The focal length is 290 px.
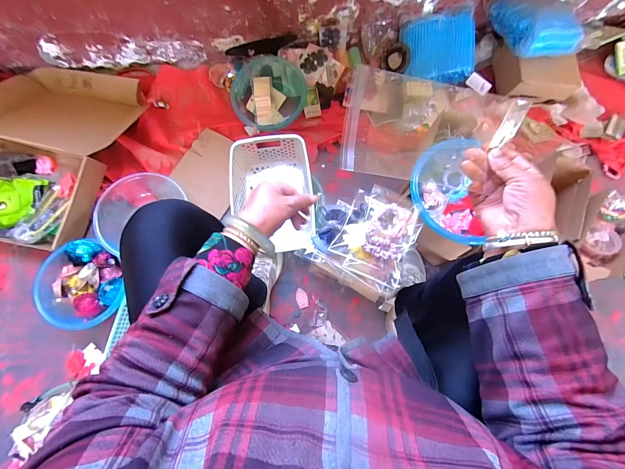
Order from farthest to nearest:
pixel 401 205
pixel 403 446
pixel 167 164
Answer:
1. pixel 167 164
2. pixel 401 205
3. pixel 403 446

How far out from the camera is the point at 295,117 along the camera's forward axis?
889 millimetres

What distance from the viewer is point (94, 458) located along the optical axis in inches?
7.65

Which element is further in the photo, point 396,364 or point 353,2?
point 353,2

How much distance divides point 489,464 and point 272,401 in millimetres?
156

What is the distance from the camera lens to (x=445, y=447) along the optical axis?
0.683 ft

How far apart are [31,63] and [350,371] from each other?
129.0 centimetres

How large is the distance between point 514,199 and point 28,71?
4.520 ft

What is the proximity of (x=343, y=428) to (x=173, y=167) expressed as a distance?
87.2 centimetres

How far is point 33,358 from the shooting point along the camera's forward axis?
2.564 feet

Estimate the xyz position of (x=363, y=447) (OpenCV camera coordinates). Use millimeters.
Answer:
(35, 145, 196)

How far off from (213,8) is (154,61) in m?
0.289

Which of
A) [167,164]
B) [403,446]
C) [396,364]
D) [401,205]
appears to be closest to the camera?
[403,446]

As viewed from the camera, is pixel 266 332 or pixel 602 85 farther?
pixel 602 85

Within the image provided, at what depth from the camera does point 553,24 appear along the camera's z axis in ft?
2.544

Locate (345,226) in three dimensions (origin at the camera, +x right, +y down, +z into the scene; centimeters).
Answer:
(6.6, -1.6, 57.7)

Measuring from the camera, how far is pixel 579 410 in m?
0.250

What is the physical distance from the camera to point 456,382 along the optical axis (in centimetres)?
36.8

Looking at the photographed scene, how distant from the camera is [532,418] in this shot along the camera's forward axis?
0.266m

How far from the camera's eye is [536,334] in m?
0.273

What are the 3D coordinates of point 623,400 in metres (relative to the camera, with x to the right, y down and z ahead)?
(0.275, 0.146, 0.253)

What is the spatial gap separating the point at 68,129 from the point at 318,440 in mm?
1059

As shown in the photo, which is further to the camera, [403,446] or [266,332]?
[266,332]
